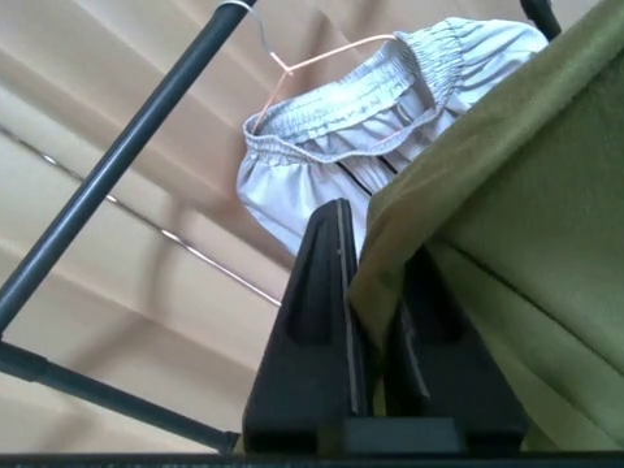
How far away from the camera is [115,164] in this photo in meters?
0.376

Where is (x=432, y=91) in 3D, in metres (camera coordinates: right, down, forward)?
(0.112, -0.134, 0.395)

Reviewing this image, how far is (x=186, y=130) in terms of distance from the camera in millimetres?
584

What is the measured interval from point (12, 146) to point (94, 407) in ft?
1.206

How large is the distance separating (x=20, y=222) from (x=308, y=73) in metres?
0.431

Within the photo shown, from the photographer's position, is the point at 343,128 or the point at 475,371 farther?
the point at 343,128

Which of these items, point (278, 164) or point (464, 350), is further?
point (278, 164)

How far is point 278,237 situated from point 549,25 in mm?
504

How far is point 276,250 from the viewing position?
2.127 ft

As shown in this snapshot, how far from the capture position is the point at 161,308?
2.045 ft

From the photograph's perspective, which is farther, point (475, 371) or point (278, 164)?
point (278, 164)

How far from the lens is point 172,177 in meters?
0.584

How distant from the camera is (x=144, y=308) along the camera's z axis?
61.8 cm

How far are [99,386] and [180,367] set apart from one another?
0.791ft

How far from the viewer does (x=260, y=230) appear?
25.48 inches

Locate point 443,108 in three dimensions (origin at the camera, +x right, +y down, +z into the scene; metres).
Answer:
(0.129, -0.123, 0.413)

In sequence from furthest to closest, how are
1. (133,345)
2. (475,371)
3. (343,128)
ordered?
(133,345)
(343,128)
(475,371)

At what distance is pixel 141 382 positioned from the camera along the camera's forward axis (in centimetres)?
59.6

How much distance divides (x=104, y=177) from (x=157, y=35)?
0.847 feet

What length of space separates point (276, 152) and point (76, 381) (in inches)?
12.61

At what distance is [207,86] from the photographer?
57.5 centimetres

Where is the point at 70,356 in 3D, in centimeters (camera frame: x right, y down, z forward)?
(-30.6, 15.5, 54.3)

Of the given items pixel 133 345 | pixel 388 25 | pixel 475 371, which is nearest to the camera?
pixel 475 371
